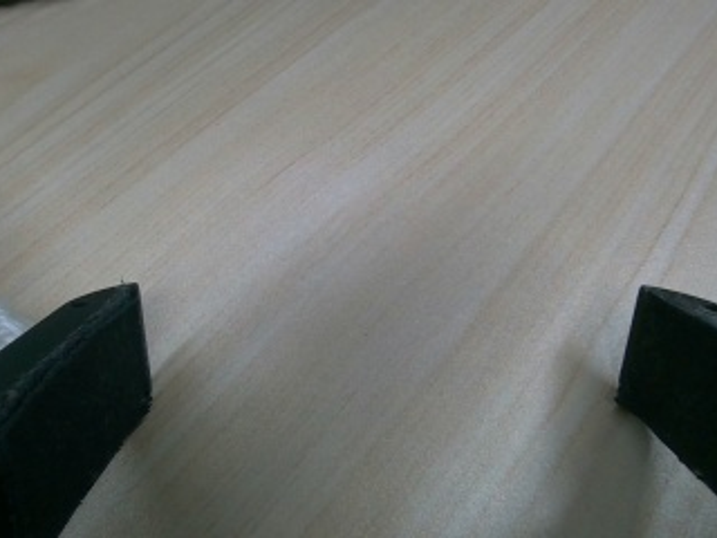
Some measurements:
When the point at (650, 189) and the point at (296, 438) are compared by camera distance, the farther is the point at (650, 189).
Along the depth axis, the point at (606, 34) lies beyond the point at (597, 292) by 3.8 cm.
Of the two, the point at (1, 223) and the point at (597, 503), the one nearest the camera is the point at (597, 503).
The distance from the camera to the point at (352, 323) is 10.4 cm.
